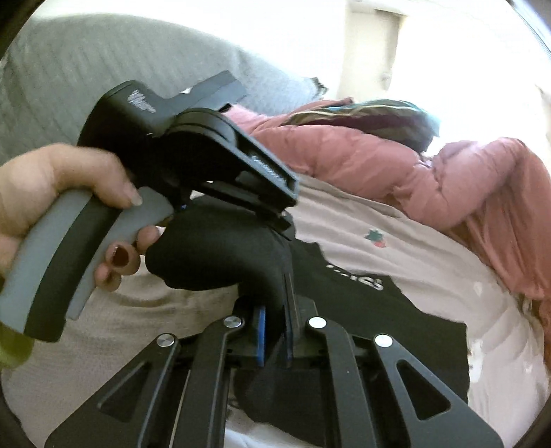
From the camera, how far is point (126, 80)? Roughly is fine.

45 centimetres.

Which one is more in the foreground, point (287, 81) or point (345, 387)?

Point (345, 387).

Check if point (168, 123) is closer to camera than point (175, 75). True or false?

True.

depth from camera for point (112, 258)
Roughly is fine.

8 centimetres.

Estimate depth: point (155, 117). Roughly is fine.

8 centimetres.

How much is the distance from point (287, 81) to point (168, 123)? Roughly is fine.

143 centimetres.

